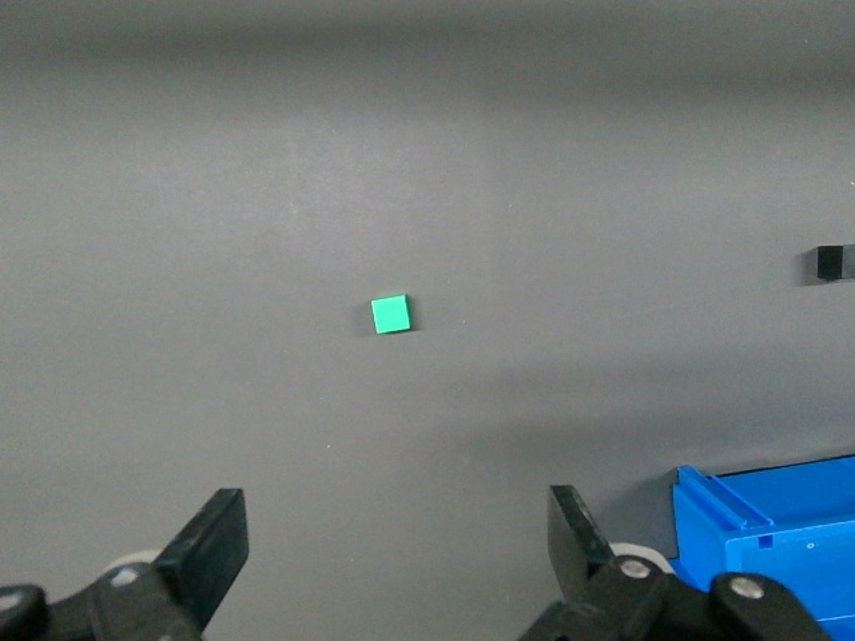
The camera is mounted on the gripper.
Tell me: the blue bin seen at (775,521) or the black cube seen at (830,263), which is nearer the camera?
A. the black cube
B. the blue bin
B

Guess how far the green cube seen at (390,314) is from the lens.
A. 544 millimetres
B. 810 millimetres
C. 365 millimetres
A

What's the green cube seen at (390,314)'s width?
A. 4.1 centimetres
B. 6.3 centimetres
A

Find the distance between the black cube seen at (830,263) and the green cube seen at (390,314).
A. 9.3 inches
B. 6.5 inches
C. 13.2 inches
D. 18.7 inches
D

